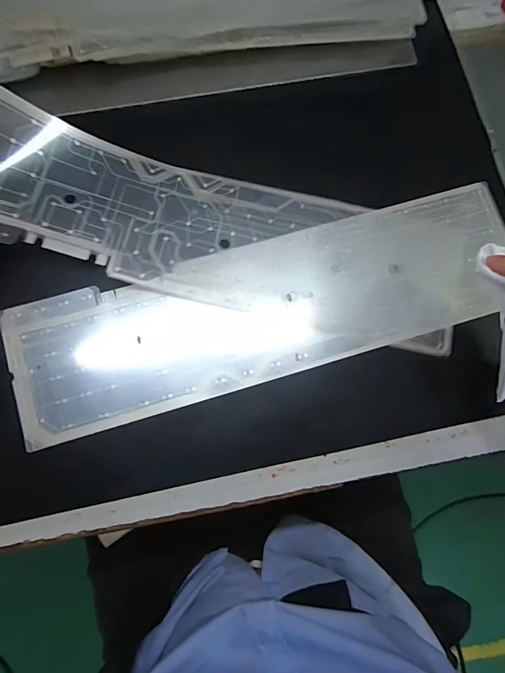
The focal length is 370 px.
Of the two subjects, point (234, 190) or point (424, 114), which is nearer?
point (234, 190)

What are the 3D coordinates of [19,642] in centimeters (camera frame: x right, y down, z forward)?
(-25.4, 33.5, 39.0)

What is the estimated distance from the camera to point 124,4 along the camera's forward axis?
12.62 inches

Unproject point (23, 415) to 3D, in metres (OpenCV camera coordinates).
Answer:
(-0.171, 0.059, 0.272)

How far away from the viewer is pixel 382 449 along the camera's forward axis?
0.294 meters

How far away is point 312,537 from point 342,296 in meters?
0.313

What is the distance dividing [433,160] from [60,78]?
13.25 inches

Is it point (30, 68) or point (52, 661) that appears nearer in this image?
point (30, 68)

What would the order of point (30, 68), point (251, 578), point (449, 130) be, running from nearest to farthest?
point (30, 68) → point (449, 130) → point (251, 578)

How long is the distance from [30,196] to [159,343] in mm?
149

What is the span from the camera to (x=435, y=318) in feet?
1.037

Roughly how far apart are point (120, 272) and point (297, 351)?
150 millimetres

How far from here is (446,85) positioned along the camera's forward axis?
1.179 feet

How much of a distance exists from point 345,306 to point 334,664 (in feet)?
0.969

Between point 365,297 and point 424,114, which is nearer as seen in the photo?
point 365,297

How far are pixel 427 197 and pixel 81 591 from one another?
0.592 metres

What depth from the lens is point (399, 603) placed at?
42.0cm

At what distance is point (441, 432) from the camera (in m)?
0.302

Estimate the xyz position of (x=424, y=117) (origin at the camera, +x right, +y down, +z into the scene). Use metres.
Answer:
(0.158, -0.201, 0.357)

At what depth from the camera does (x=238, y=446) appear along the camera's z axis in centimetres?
28.4

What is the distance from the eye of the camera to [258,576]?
1.330ft

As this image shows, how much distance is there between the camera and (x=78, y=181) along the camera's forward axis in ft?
0.966

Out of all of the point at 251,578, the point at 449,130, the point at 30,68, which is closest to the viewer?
the point at 30,68
